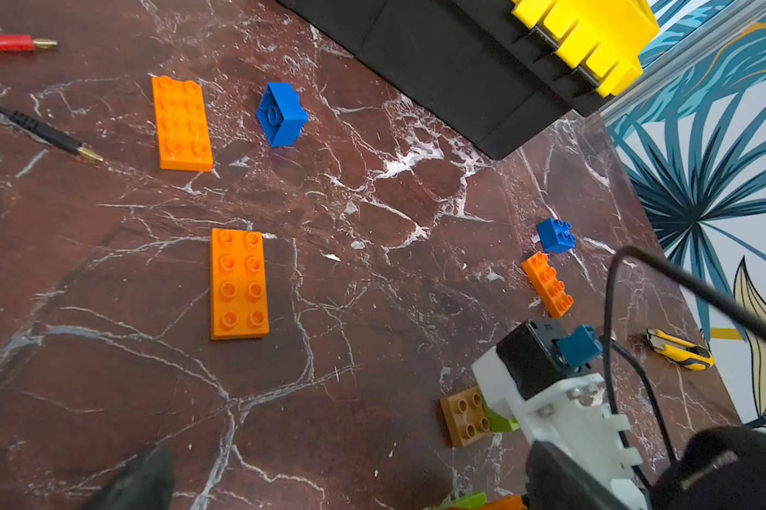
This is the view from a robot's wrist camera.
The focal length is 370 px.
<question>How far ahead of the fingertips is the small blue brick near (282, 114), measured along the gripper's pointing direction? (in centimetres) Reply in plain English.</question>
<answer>Only counting the approach direction, the small blue brick near (282, 114) is forward of the fingertip plane by 21.8 centimetres.</answer>
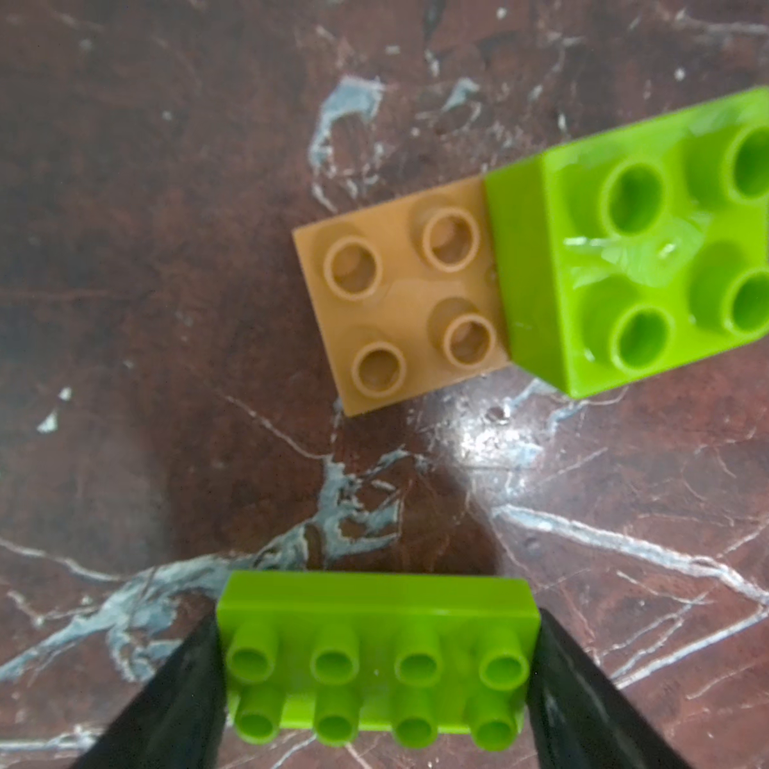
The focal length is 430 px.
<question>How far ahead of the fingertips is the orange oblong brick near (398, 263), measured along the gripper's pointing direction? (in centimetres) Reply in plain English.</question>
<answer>Only counting the approach direction, the orange oblong brick near (398, 263) is forward of the fingertip plane by 1.0 centimetres.</answer>
